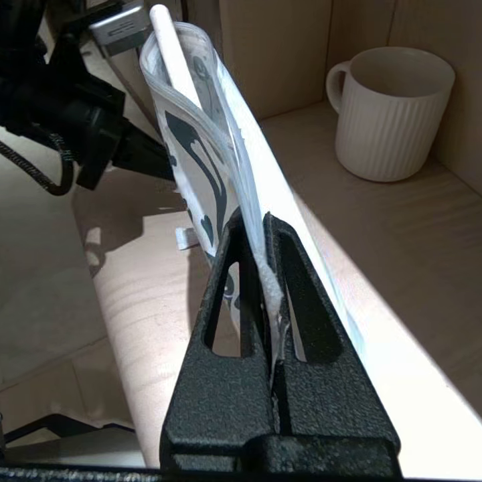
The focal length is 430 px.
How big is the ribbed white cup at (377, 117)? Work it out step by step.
Real size ≈ 12.5 cm
Endpoints: (358, 175), (400, 48)
Size in the image = sqrt((400 - 358)^2 + (175 - 48)^2) = 134 px
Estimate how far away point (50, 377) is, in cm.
115.6
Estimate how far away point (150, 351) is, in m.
0.329
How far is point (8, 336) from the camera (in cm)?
126.2
